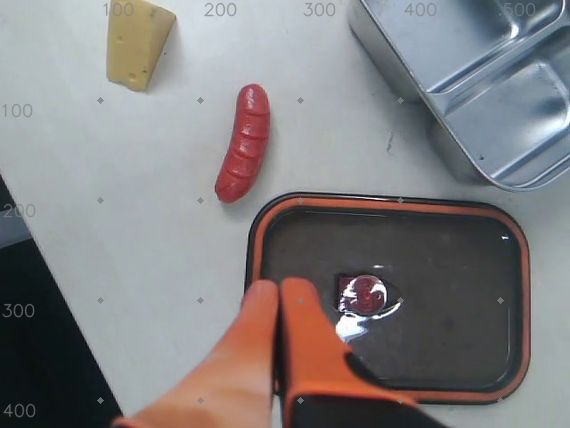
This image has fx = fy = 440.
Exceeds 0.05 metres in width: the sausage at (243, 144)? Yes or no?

No

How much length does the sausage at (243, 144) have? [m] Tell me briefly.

Somewhere around 0.093 metres.

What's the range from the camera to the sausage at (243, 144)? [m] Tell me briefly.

0.331 metres.

